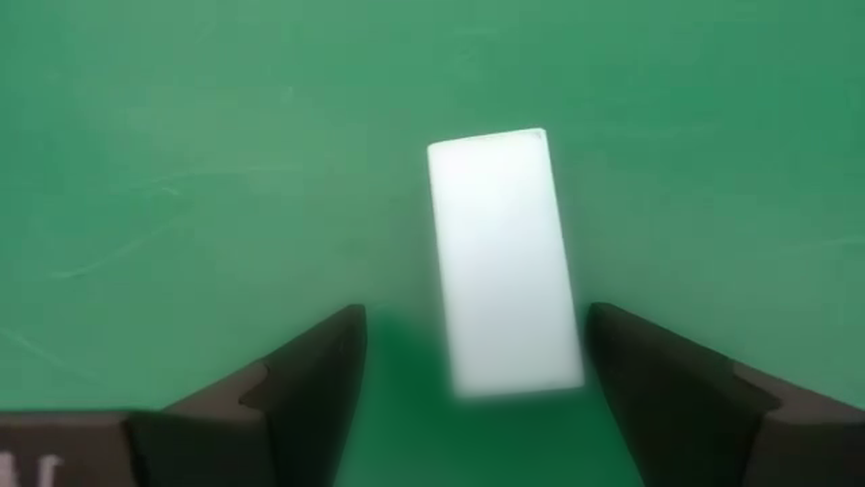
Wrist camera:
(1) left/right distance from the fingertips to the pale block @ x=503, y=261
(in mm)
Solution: 3 mm to the right
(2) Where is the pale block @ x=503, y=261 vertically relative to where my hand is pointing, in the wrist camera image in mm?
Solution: 21 mm up
